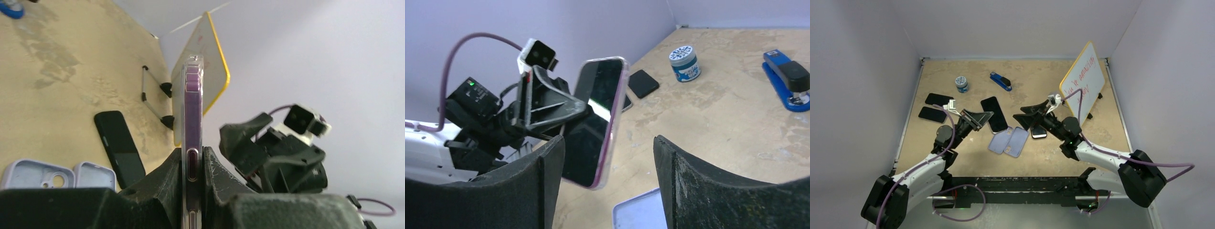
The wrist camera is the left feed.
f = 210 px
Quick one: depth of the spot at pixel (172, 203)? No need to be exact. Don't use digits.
Seventy-seven millimetres
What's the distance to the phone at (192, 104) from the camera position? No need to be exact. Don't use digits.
Ninety-eight millimetres
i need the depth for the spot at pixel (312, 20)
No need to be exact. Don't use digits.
Seven hundred fifty millimetres
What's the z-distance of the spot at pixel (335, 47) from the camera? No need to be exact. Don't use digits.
Seven hundred twenty-six millimetres
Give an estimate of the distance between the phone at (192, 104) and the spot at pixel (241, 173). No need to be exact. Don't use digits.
Two hundred twenty-four millimetres
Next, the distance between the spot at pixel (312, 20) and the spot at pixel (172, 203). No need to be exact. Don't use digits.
Eight hundred seventy-seven millimetres
